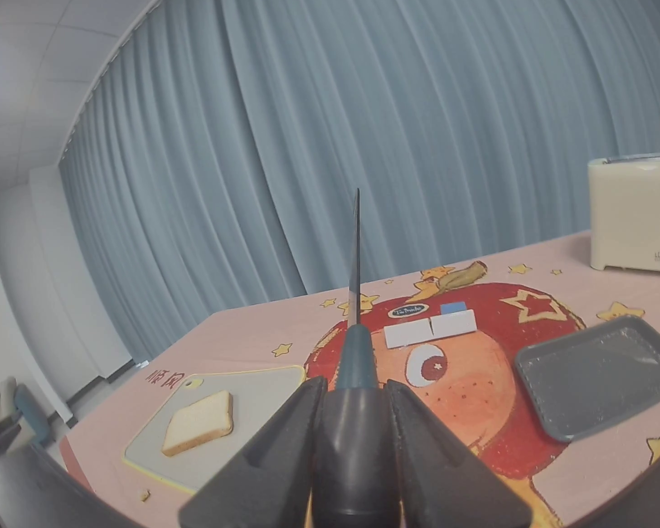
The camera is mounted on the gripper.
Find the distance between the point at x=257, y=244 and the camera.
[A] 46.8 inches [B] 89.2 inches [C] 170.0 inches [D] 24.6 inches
A
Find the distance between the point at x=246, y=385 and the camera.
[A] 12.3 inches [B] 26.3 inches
A
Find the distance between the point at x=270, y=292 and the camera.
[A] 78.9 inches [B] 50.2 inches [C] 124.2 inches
B
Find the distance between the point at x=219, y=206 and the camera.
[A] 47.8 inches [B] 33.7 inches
A
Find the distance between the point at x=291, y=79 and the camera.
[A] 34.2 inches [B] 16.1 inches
A
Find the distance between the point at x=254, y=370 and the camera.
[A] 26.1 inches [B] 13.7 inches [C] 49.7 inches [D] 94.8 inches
B
